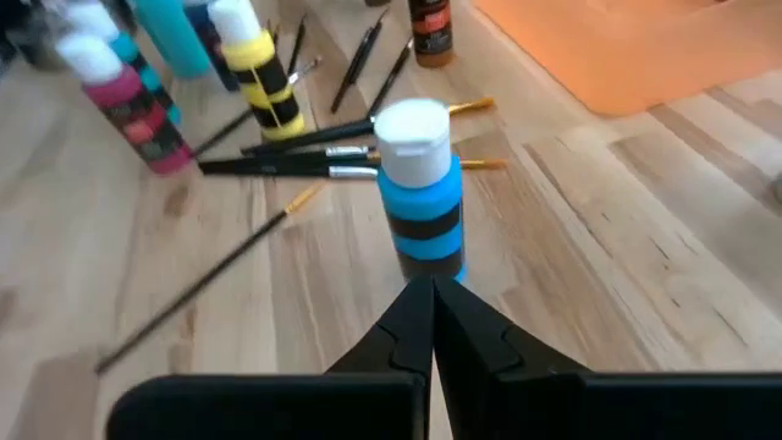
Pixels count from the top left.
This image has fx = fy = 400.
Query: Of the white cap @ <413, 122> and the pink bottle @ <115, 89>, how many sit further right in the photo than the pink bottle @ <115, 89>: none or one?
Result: one
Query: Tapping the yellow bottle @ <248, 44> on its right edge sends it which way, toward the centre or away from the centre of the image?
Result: away from the centre
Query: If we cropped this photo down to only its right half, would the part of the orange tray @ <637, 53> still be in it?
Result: yes
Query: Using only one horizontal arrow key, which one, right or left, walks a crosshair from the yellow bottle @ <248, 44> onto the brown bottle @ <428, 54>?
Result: right
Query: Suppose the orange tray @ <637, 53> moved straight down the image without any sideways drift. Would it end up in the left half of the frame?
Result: no
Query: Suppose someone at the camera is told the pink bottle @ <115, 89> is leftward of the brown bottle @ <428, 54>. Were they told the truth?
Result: yes
